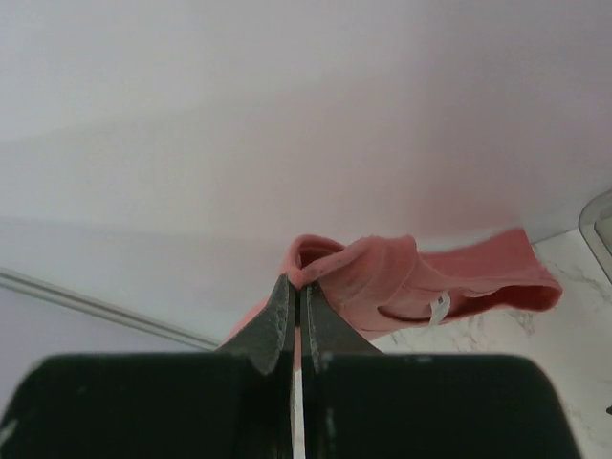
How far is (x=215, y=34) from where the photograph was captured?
0.348 m

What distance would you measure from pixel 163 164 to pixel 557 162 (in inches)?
19.44

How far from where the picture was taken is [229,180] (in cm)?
50.7

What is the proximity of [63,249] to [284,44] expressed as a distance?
566mm

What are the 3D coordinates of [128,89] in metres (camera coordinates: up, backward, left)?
(0.153, -0.401, 0.190)

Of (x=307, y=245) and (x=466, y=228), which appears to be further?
(x=466, y=228)

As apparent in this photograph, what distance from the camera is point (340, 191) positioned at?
0.514 meters

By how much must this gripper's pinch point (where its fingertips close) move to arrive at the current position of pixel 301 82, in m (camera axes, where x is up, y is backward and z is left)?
(0.172, -0.234, 0.001)

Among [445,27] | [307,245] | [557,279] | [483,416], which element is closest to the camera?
[483,416]

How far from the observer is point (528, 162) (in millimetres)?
450

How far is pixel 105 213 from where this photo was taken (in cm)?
58.4

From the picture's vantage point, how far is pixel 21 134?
0.460 meters

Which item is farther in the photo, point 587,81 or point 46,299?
point 46,299

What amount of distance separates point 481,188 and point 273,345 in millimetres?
485

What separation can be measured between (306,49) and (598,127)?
0.330m

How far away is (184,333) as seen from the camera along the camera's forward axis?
980 mm

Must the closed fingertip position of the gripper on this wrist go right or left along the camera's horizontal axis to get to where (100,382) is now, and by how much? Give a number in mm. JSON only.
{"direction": "left", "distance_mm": 16}

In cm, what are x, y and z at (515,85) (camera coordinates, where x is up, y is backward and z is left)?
(14.5, -36.9, -21.1)

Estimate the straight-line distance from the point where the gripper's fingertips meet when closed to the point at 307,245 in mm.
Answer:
15

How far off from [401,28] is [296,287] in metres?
0.300

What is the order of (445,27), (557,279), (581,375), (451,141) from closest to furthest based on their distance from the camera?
(445,27), (451,141), (581,375), (557,279)

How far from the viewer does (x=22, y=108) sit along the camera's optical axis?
0.428 metres

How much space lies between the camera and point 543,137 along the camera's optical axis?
419 millimetres

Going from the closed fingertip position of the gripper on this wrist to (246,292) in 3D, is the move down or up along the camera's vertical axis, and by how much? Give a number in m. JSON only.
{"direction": "down", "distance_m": 0.108}

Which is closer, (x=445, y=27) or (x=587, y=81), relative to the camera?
(x=445, y=27)

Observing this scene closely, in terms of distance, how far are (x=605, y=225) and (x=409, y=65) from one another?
32.9 centimetres

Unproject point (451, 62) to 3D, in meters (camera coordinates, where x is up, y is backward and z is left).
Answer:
(0.160, -0.354, -0.141)
